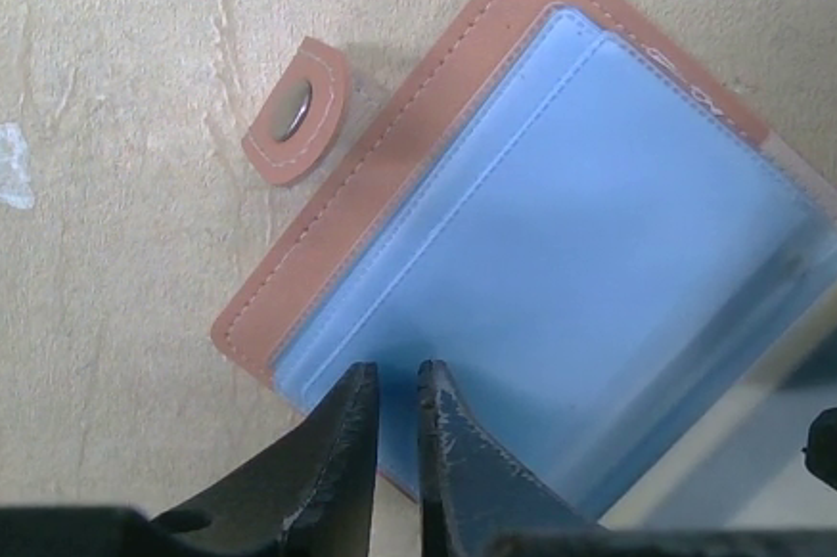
my fingertips and the reddish-brown card holder at x=391, y=142, less than 0.89 inches apart? Write 1 for yes and 0 for no.
0
